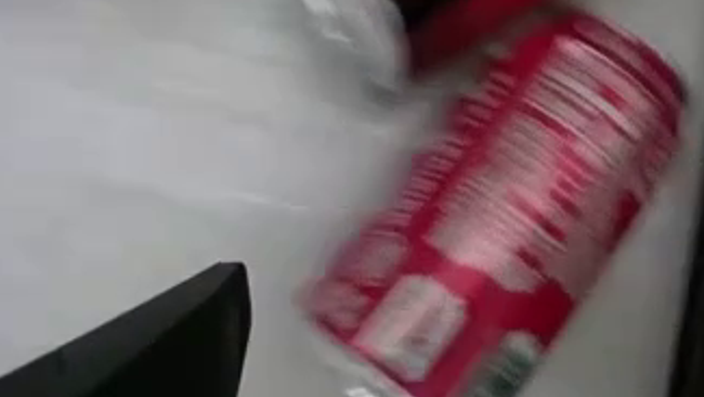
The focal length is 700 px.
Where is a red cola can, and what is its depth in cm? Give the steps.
Pixel: (440, 302)
Edges: (411, 161), (592, 285)
Size in the image = sqrt((592 - 411)^2 + (285 - 161)^2) = 219 px
Physical size: about 6.0 cm
Distance = focal length * physical size / size in the image = 700 * 6.0 / 219 = 19.2 cm
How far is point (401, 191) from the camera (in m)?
0.195
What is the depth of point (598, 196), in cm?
18.7
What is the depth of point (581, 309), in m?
0.248
